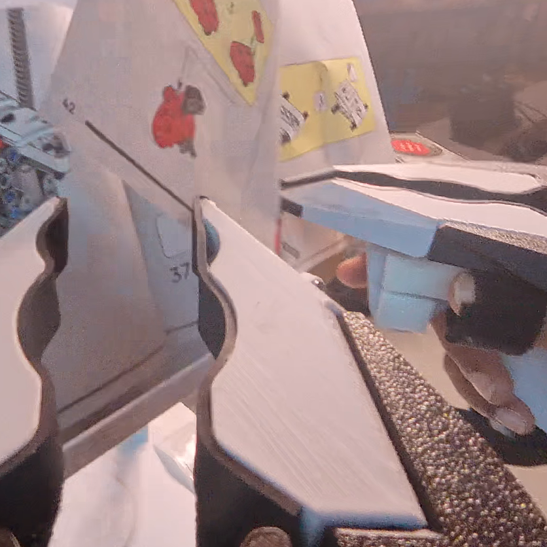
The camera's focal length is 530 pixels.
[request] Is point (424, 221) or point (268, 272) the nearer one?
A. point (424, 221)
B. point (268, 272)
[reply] B.
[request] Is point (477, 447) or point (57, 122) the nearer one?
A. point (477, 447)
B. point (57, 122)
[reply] A.
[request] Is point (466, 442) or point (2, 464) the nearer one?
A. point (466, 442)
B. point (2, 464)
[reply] B.
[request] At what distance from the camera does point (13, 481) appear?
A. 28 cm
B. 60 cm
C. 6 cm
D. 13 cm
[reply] C.
